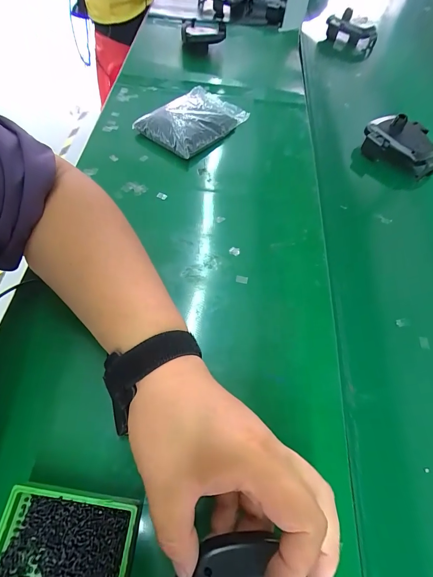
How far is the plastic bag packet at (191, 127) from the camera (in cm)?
46.6
